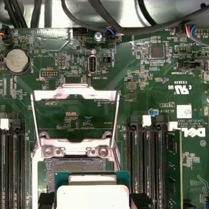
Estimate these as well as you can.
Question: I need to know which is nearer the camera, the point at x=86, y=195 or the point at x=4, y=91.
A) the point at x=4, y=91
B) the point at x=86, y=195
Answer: B

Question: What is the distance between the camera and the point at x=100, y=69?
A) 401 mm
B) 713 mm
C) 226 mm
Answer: C

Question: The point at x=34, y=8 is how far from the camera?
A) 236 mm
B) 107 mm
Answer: A

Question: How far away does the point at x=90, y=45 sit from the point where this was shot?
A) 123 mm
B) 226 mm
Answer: B

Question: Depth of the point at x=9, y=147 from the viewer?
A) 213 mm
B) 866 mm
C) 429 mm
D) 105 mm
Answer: A

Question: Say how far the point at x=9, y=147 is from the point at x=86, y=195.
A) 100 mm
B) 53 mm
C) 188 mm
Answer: A

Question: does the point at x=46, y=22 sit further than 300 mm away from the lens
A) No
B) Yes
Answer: A

